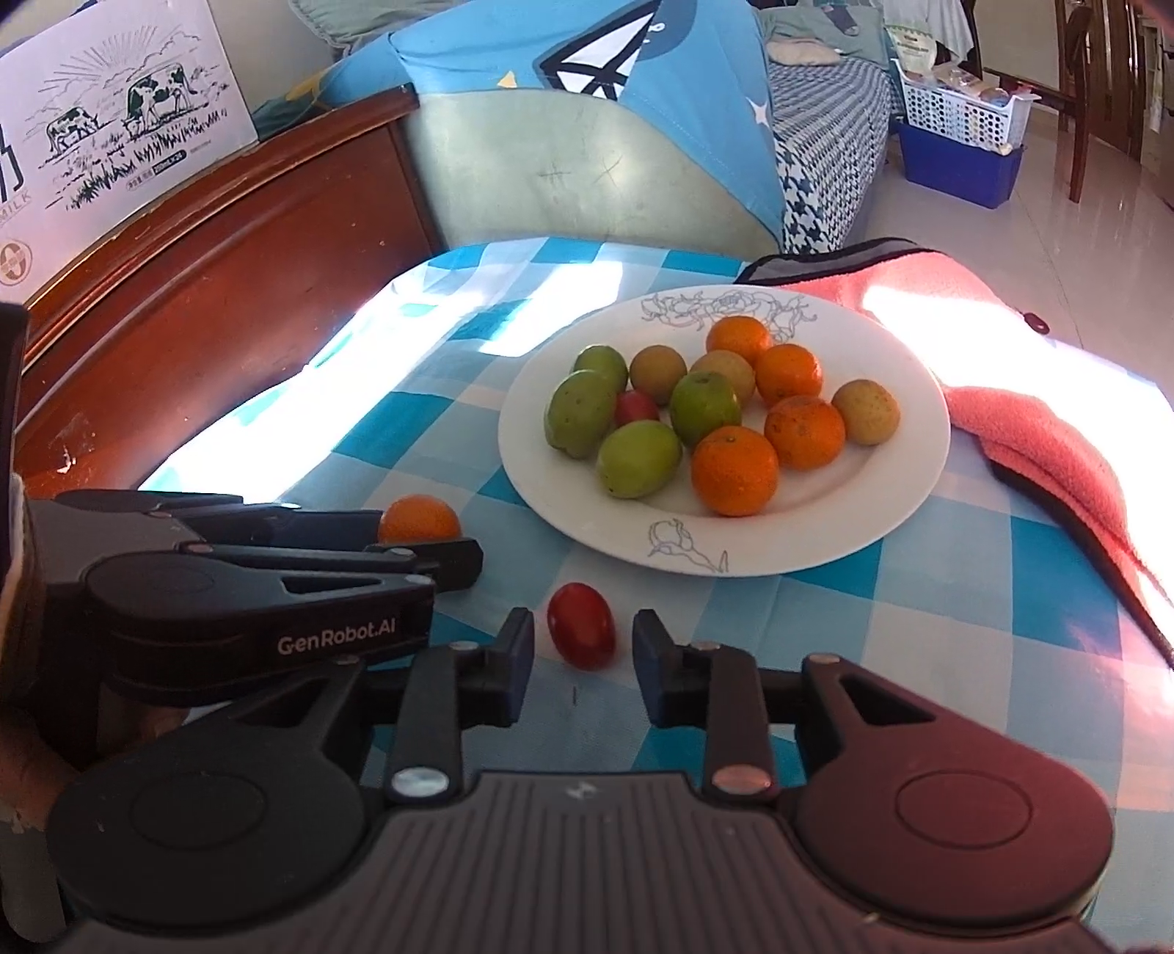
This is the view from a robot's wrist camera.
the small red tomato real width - 2.0 cm.
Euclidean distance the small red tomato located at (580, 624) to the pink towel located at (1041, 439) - 19.2 cm.
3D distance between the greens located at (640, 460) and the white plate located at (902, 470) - 10.3 cm.
